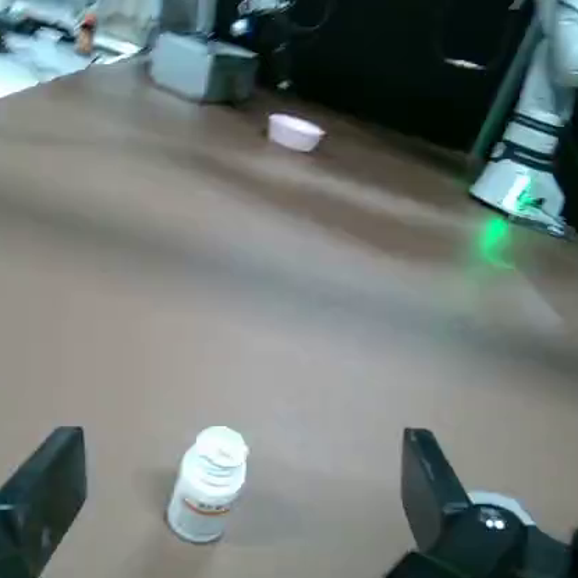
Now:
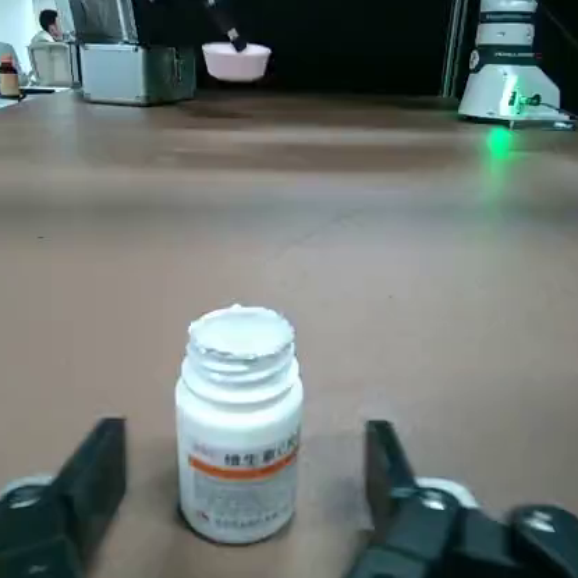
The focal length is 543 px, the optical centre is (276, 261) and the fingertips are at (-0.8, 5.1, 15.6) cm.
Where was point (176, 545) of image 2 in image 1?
[159, 537]
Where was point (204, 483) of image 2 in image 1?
[184, 510]
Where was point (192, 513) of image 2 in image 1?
[173, 520]
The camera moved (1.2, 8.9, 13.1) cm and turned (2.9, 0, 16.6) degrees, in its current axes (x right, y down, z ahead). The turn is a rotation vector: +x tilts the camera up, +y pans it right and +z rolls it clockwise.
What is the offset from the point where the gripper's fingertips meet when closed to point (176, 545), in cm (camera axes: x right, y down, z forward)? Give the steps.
Match in image 1: (159, 537)
Lens distortion: small
With the camera's turn undone = (159, 537) rotated by (-2.9, 0, -16.6) degrees = (246, 595)
Shift in x = 246 - 176 = 70 px
Pixels from centre = 246 - 276 = -30 px
Depth = (focal length * move right - pixels from centre * move ahead) / shift = (543 * 1.2 - (-30) * 13.1) / 70 = (651.6 - (-393)) / 70 = 1044.6 / 70 = 14.9 cm
Right of the camera = (x - centre x) * depth / focal length = (176 - 276) * 14.9 / 543 = -2.7 cm
Down from the camera = (y - centre y) * depth / focal length = (545 - 261) * 14.9 / 543 = 7.8 cm
From the fingertips = (right, down, depth) - fingertips = (-2.7, 7.8, 14.9) - (-0.8, 5.1, 15.6) = (-1.9, 2.7, -0.7) cm
Between the fingers? no
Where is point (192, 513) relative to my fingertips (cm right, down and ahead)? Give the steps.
Match in image 1: (173, 520)
Lens distortion: small
With the camera's turn undone = (173, 520) rotated by (-2.9, 0, -16.6) degrees = (255, 574)
Shift in x = 255 - 192 = 63 px
Pixels from centre = 255 - 276 = -21 px
Depth = (focal length * move right - pixels from centre * move ahead) / shift = (543 * 1.2 - (-21) * 13.1) / 63 = (651.6 - (-275.1)) / 63 = 926.7 / 63 = 14.7 cm
Right of the camera = (x - centre x) * depth / focal length = (192 - 276) * 14.7 / 543 = -2.3 cm
Down from the camera = (y - centre y) * depth / focal length = (513 - 261) * 14.7 / 543 = 6.8 cm
From the fingertips = (right, down, depth) - fingertips = (-2.3, 6.8, 14.7) - (-0.8, 5.1, 15.6) = (-1.5, 1.7, -0.9) cm
Between the fingers? maybe
